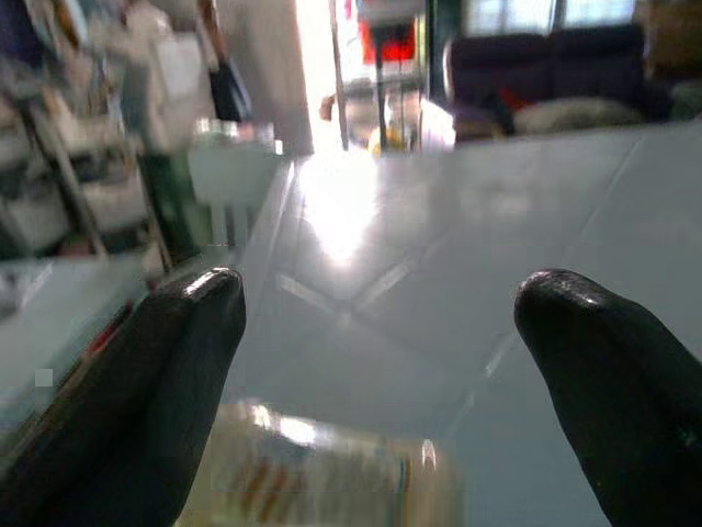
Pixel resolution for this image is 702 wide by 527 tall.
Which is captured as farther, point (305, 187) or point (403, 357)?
point (305, 187)

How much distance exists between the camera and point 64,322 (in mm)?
878

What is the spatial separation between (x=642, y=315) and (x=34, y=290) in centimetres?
118.5

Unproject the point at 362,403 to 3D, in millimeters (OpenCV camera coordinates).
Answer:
(5, 77, 247)

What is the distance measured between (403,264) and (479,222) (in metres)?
0.118

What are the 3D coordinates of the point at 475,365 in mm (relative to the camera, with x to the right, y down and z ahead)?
(74, 61, 269)

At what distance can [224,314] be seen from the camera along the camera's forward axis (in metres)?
0.090

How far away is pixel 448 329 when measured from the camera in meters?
0.302

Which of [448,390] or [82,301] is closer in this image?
[448,390]

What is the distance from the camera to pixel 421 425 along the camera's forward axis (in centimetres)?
23.1

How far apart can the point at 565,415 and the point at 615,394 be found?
1.7 centimetres

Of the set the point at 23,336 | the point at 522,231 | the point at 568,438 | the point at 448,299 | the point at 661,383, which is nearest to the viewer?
the point at 661,383

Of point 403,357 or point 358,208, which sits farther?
point 358,208

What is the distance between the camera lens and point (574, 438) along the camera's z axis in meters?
0.082

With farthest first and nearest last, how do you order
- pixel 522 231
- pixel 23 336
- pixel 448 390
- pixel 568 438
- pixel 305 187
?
1. pixel 23 336
2. pixel 305 187
3. pixel 522 231
4. pixel 448 390
5. pixel 568 438

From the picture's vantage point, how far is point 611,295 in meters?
0.082

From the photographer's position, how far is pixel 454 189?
0.548 m

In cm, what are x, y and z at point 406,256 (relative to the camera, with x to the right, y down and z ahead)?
(4.8, -0.8, 40.2)

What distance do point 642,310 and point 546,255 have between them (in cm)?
32.9

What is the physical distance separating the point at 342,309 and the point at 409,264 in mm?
86

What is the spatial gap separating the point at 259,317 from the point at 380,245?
0.488 ft

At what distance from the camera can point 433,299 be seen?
0.336 m

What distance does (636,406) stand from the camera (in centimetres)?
6.6
